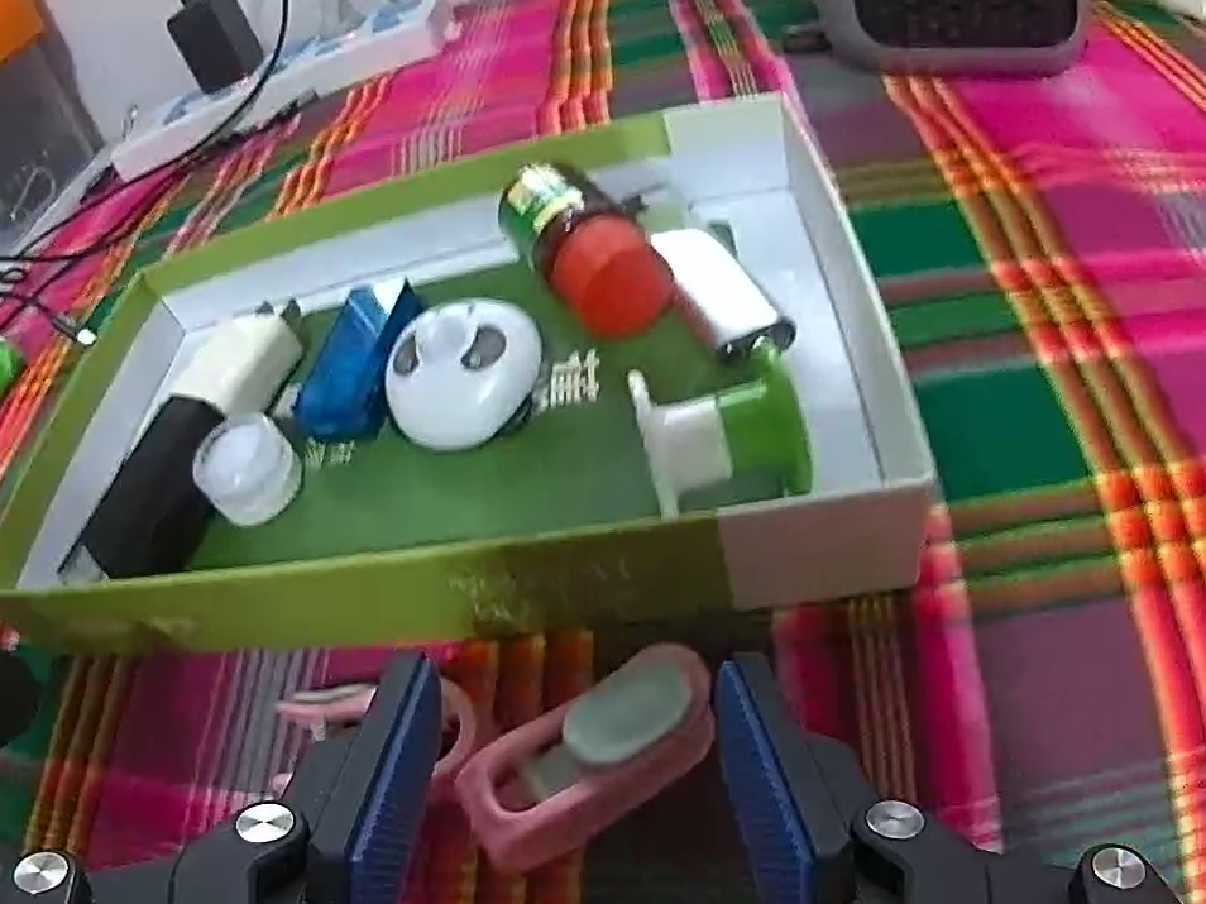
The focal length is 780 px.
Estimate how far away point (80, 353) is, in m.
0.314
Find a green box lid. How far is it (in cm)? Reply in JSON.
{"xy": [350, 591], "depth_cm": 14.8}
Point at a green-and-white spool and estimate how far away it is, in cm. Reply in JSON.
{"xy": [723, 433], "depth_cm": 14.8}
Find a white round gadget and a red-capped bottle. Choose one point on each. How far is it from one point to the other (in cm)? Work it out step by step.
White round gadget: at (464, 376), depth ≈ 18.9 cm
Red-capped bottle: at (584, 243), depth ≈ 19.2 cm
Gap across the image ≈ 4.6 cm
Depth gap = 19.2 - 18.9 = 0.3 cm
Total distance = sqrt(gap across the image^2 + depth gap^2) = sqrt(4.6^2 + 0.3^2) = 4.6 cm
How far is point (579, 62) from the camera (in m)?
0.350
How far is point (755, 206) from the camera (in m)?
0.228
